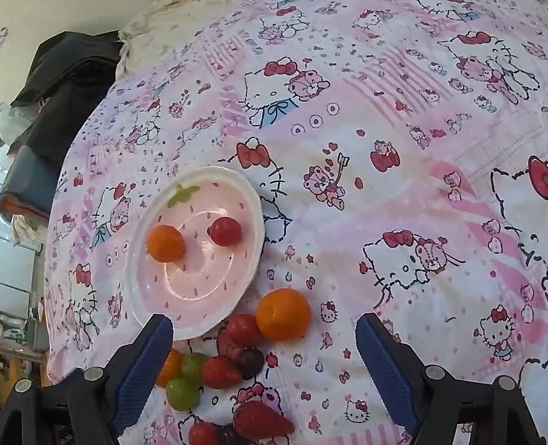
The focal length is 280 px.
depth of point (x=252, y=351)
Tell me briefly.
The estimated depth of point (x=252, y=351) from the camera is 0.210 m.
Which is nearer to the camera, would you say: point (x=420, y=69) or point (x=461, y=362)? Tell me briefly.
Comparing point (x=420, y=69) with point (x=461, y=362), the nearer to the camera is point (x=461, y=362).
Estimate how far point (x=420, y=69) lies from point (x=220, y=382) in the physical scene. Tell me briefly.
In the real scene, point (x=220, y=382) and point (x=420, y=69) are separated by 0.363 m, point to point.
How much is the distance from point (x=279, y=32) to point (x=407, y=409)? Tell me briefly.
A string stretched from point (x=279, y=32) to point (x=407, y=409) would measure 0.512 m.
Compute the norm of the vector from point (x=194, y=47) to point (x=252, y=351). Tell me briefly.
The Euclidean distance from point (x=194, y=47) to point (x=252, y=351) measures 0.684 m.
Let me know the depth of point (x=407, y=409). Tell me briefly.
Point (x=407, y=409) lies at roughly 0.059 m from the camera.
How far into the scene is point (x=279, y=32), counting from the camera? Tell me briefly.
Looking through the camera, point (x=279, y=32) is about 0.397 m away.
